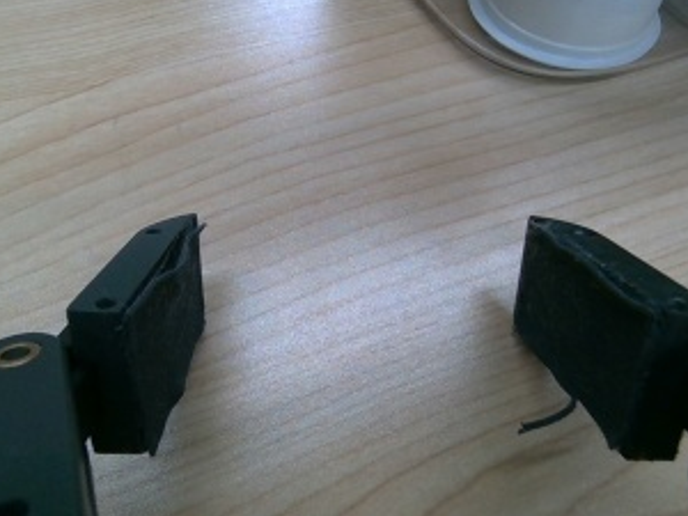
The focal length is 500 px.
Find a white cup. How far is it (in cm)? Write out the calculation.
Location: (574, 17)
Edge pixels: (478, 18), (659, 18)
Size in the image = 659 − 478 = 181 px
Physical size ≈ 4.8 cm
Distance = focal length × physical size / size in the image = 500 × 4.8 / 181 = 13.3 cm
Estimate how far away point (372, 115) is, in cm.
13.1
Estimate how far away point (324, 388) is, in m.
0.10
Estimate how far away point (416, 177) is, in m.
0.12
